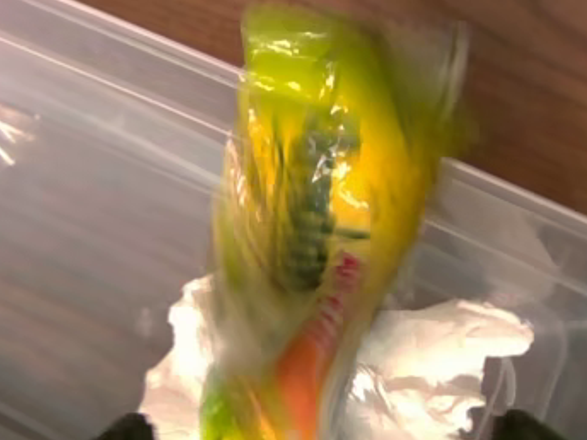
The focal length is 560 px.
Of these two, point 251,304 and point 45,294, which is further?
point 45,294

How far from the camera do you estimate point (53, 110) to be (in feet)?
0.783

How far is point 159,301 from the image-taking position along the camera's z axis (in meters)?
0.222

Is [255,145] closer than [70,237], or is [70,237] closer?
[255,145]

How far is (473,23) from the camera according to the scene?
0.250m

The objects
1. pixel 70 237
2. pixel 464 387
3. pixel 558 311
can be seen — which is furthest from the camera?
pixel 70 237

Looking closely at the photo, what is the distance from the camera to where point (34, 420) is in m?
0.213

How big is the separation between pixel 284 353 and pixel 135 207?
0.112 metres

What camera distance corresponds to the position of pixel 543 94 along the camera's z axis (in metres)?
0.240

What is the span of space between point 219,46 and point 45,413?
16.8cm

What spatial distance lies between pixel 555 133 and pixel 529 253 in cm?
5.6

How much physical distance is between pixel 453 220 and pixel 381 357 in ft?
0.249

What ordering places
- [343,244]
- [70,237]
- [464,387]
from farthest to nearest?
[70,237], [464,387], [343,244]

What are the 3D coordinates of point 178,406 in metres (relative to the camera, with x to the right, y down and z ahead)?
(-0.038, 0.061, 0.181)

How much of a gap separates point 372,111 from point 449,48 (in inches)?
5.04

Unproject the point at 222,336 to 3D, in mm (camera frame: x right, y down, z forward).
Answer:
(-20, 33, 157)

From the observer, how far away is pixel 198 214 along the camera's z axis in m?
0.229

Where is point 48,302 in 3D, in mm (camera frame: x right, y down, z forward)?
(-97, 33, 224)

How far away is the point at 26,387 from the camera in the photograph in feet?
0.708

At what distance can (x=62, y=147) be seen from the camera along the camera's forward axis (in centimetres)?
23.8

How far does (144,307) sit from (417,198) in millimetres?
127

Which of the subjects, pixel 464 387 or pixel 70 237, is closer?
pixel 464 387

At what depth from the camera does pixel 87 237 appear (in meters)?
0.229
